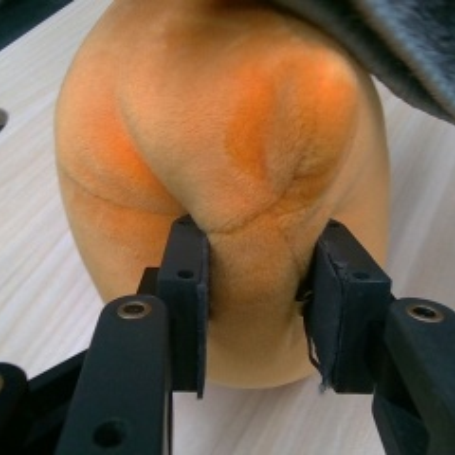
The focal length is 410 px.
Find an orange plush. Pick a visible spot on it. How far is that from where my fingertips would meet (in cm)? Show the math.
Where the fingertips would meet: at (257, 251), depth: about 11.2 cm
Orange plush: at (220, 127), depth: about 8.1 cm
Forward = object depth - fingertip depth = 8.1 - 11.2 = -3.1 cm
Right of the fingertips: about -1.0 cm
Down from the fingertips: about -2.6 cm
Distance = sqrt(forward^2 + right^2 + down^2) = sqrt((-3.1)^2 + (-1.0)^2 + (-2.6)^2) = 4.2 cm
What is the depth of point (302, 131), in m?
0.081
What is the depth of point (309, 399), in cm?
16.8
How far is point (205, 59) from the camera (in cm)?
8.4
